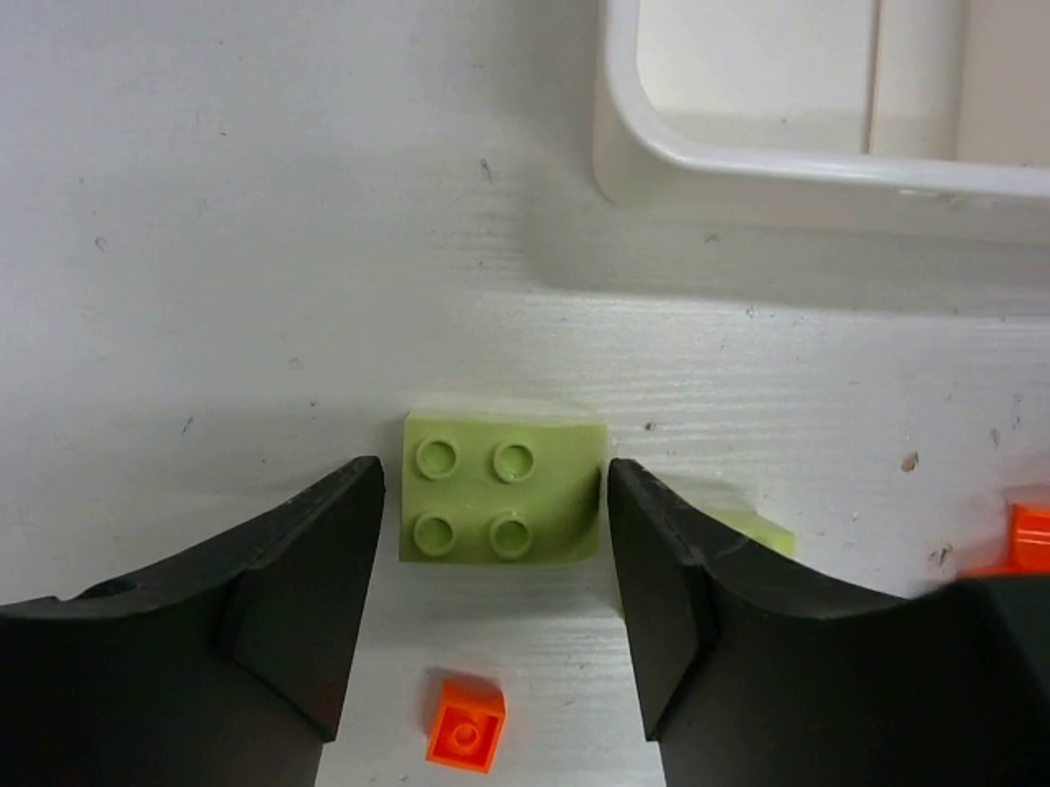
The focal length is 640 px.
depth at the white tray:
16 cm
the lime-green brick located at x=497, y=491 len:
5 cm
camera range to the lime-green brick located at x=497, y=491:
14 cm
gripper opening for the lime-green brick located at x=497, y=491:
3 cm
